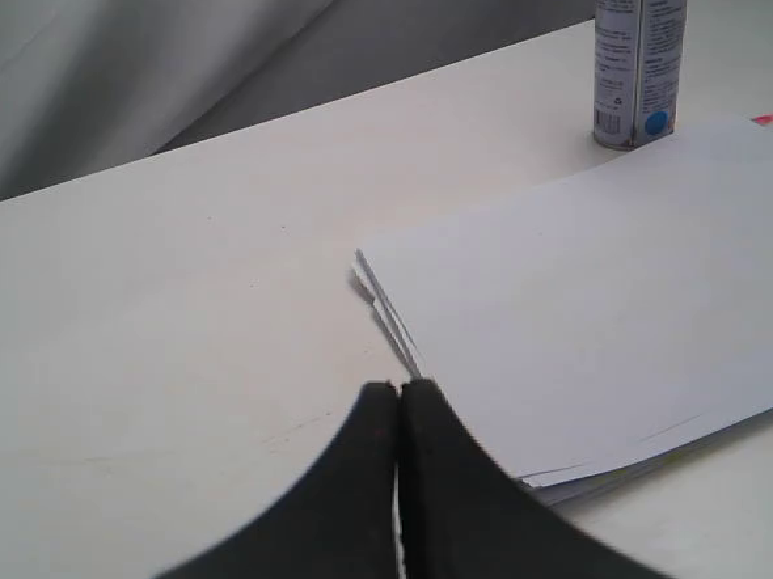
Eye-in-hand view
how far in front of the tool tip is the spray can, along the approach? Approximately 0.386 m
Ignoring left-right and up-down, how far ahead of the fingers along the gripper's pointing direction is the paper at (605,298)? Approximately 0.237 m
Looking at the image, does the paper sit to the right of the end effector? Yes
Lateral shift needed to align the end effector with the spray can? Right: 0.175 m
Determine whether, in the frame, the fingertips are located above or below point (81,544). Above
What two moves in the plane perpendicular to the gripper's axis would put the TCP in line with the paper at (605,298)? Right: 0.118 m, then down: 0.065 m
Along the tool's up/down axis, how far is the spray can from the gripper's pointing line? Up: 0.051 m
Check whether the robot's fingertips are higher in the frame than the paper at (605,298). No
